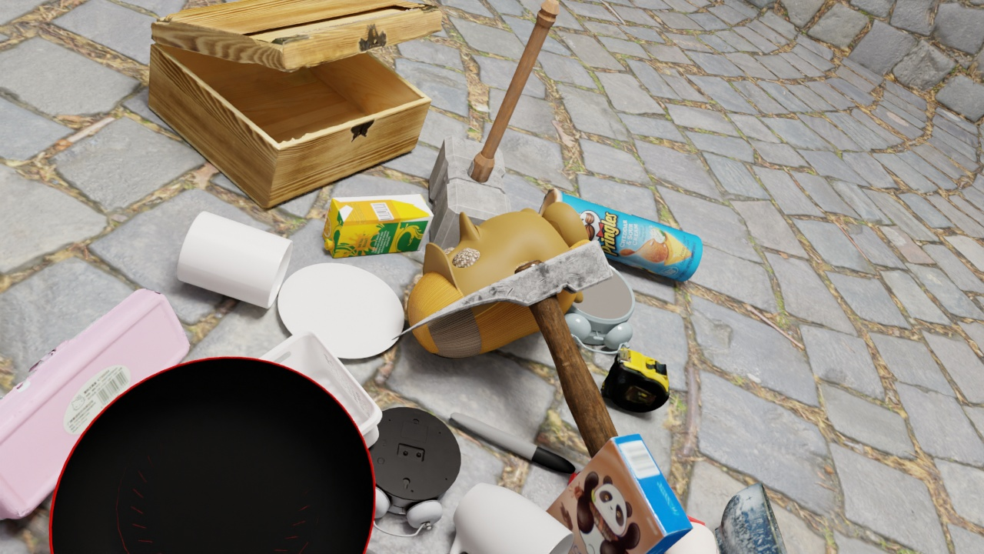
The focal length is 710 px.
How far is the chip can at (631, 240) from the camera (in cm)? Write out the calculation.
Opposite edges: (539, 209), (700, 262)
True span parallel to the image plane ≈ 23.7 cm
Span in pixels = √((700 - 539)² + (262 - 209)²) = 169 px
Distance from the camera = focal length × true span / span in pixels = 710 × 23.7 / 169 = 99.6 cm
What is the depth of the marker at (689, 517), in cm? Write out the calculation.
Opposite edges: (569, 477), (703, 522)
True span parallel to the image plane ≈ 14.2 cm
Span in pixels = √((703 - 569)² + (522 - 477)²) = 141 px
Distance from the camera = focal length × true span / span in pixels = 710 × 14.2 / 141 = 71.5 cm
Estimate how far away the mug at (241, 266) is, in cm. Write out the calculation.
Opposite edges: (183, 242), (285, 276)
True span parallel to the image plane ≈ 11.1 cm
Span in pixels = √((285 - 183)² + (276 - 242)²) = 108 px
Distance from the camera = focal length × true span / span in pixels = 710 × 11.1 / 108 = 73.0 cm
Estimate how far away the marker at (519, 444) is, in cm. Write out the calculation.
Opposite edges: (449, 418), (575, 471)
True span parallel to the image plane ≈ 13.9 cm
Span in pixels = √((575 - 449)² + (471 - 418)²) = 137 px
Distance from the camera = focal length × true span / span in pixels = 710 × 13.9 / 137 = 72.0 cm
